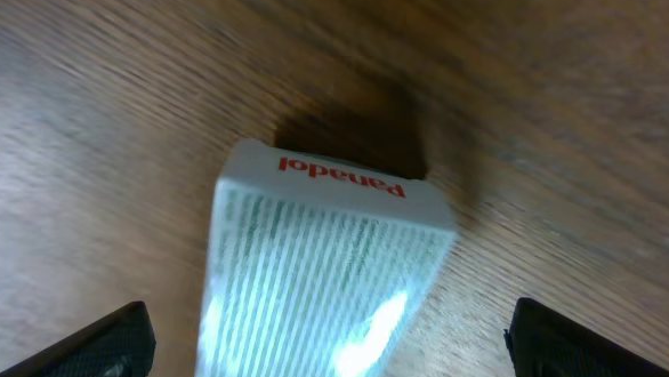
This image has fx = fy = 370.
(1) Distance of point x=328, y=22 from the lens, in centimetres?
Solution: Close to 8.7 cm.
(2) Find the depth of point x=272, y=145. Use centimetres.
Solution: 9.9 cm, roughly.
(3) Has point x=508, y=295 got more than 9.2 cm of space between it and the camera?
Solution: Yes
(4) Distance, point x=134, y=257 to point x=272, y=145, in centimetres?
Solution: They're about 5.8 cm apart.
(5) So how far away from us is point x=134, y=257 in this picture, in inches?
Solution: Point x=134, y=257 sits about 4.5 in away.
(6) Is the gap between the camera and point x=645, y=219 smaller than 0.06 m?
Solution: No
